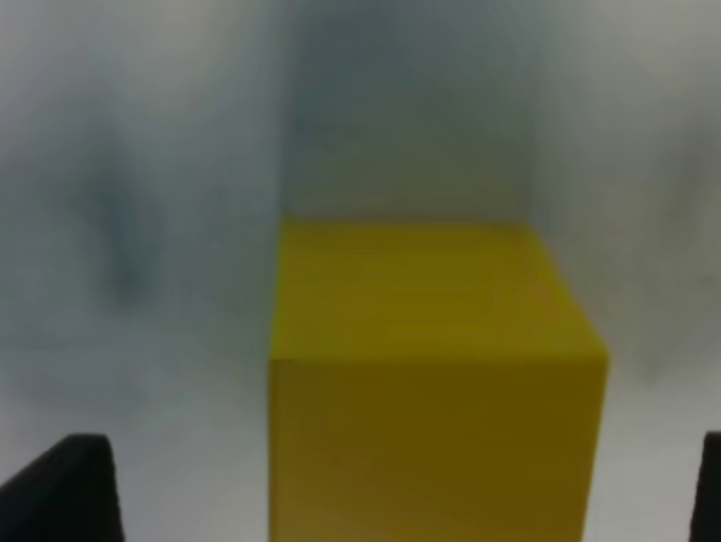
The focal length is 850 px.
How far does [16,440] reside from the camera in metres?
0.136

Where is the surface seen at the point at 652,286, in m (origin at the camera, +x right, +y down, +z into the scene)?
(0.046, 0.002, 0.133)

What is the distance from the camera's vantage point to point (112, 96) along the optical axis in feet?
0.381

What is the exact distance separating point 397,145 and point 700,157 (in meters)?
0.045

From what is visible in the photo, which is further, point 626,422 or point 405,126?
point 626,422

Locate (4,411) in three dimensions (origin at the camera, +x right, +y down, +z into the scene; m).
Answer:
(-0.054, 0.021, 0.133)

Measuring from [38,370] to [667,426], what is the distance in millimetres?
101

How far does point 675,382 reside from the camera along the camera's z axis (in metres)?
0.140

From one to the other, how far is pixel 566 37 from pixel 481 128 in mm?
17

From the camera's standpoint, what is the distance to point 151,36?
0.114m

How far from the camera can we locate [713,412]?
5.65 inches

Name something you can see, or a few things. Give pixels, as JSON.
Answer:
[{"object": "yellow cube", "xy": [430, 387]}]

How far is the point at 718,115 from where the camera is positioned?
0.123 meters

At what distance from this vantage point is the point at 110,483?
0.399ft

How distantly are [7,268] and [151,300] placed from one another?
0.020 meters

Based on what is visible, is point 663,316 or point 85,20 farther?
point 663,316

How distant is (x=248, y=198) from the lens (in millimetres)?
123
